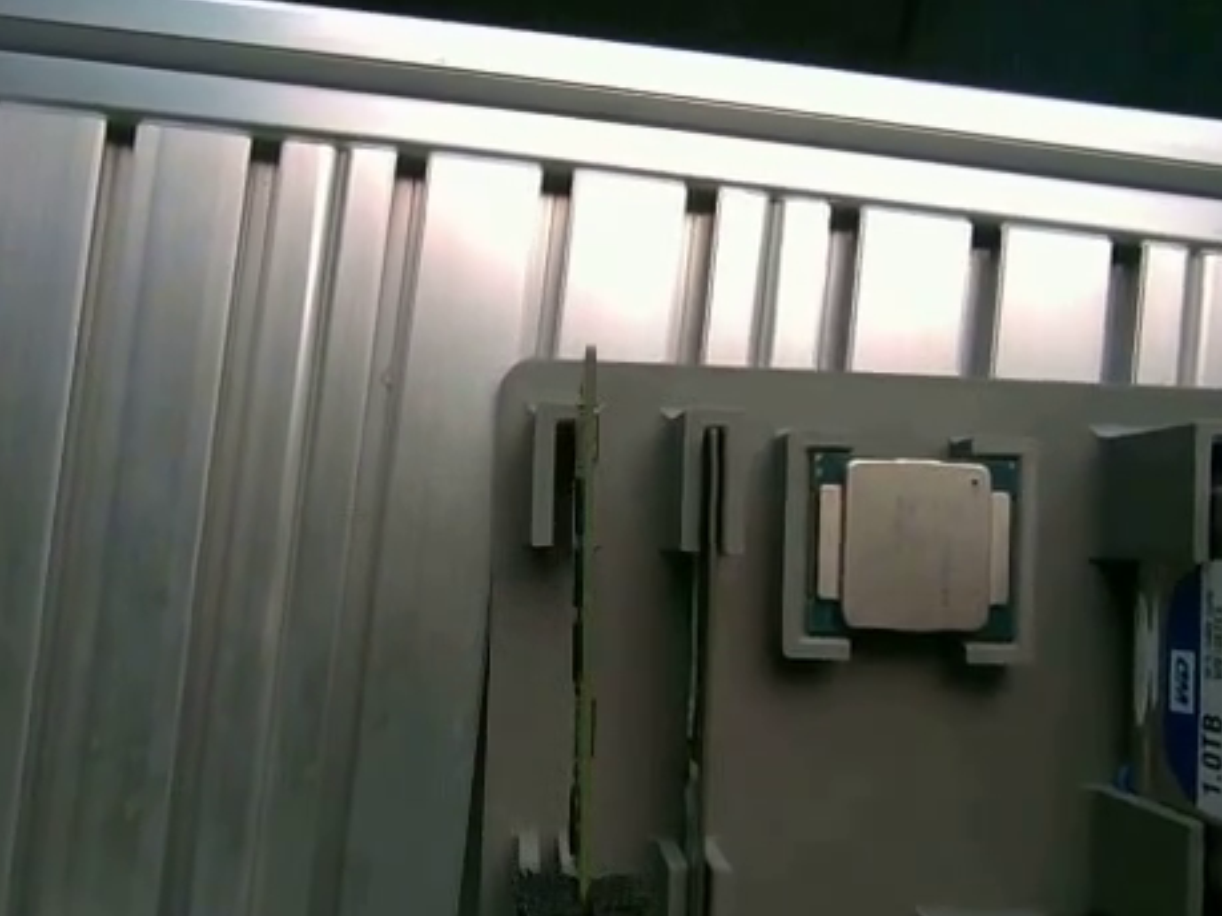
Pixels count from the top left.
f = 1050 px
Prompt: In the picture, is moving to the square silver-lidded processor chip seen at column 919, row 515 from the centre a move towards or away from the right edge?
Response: Towards

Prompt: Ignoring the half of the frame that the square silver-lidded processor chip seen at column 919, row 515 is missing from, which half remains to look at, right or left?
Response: Right

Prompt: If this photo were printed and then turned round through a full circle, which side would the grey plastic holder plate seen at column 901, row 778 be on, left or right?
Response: Right

